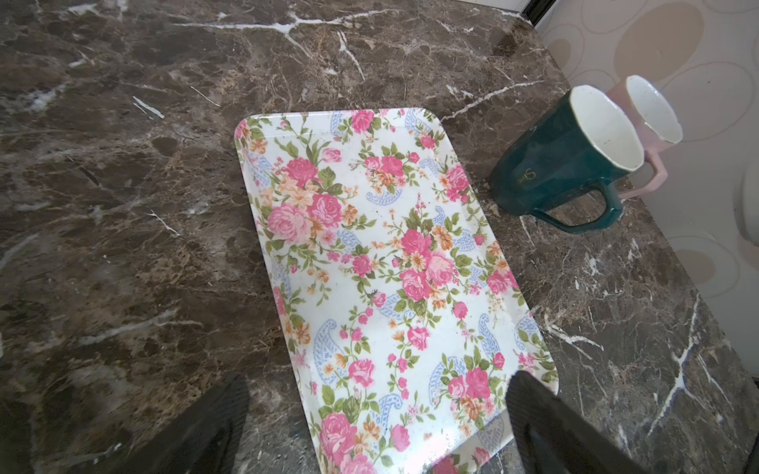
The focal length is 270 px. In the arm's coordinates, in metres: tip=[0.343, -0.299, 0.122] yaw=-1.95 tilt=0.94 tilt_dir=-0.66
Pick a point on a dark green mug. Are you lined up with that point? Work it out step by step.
Dark green mug: at (581, 149)
Spot straight below the gripper: (320, 378)
Error right in the image: about 0.179 m
Error up in the image: about 0.154 m
Image right, in the arm's axes = (cos(yaw), sin(yaw)) = (cos(-1.95), sin(-1.95)) = (-0.370, -0.929)
Image up, in the arm's axes = (-sin(yaw), cos(yaw)) = (0.929, -0.370)
Move = error right * image right + error up * image up = 0.179 * (-0.370, -0.929) + 0.154 * (0.929, -0.370) = (0.077, -0.223) m
Target = tip + move = (0.343, -0.299) + (0.077, -0.223) = (0.420, -0.522) m
Length of the move = sqrt(0.077^2 + (-0.223)^2) = 0.236 m
Lined up (within 0.02 m)? 0.236 >= 0.02, so no
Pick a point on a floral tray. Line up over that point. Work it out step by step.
Floral tray: at (409, 326)
Spot straight below the gripper: (320, 378)
Error right in the image: about 0.070 m
Error up in the image: about 0.034 m
Image right, in the arm's axes = (cos(yaw), sin(yaw)) = (cos(-1.95), sin(-1.95)) = (-0.370, -0.929)
Image up, in the arm's axes = (-sin(yaw), cos(yaw)) = (0.929, -0.370)
Move = error right * image right + error up * image up = 0.070 * (-0.370, -0.929) + 0.034 * (0.929, -0.370) = (0.006, -0.078) m
Target = tip + move = (0.343, -0.299) + (0.006, -0.078) = (0.349, -0.377) m
Length of the move = sqrt(0.006^2 + (-0.078)^2) = 0.078 m
Lined up before the move (within 0.02 m)? 0.078 >= 0.02, so no
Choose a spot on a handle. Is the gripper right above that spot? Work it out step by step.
Handle: at (612, 213)
Spot straight below the gripper: (320, 378)
Error right in the image: about 0.210 m
Error up in the image: about 0.110 m
Image right, in the arm's axes = (cos(yaw), sin(yaw)) = (cos(-1.95), sin(-1.95)) = (-0.370, -0.929)
Image up, in the arm's axes = (-sin(yaw), cos(yaw)) = (0.929, -0.370)
Move = error right * image right + error up * image up = 0.210 * (-0.370, -0.929) + 0.110 * (0.929, -0.370) = (0.024, -0.236) m
Target = tip + move = (0.343, -0.299) + (0.024, -0.236) = (0.367, -0.535) m
Length of the move = sqrt(0.024^2 + (-0.236)^2) = 0.237 m
Lined up (within 0.02 m)? 0.237 >= 0.02, so no
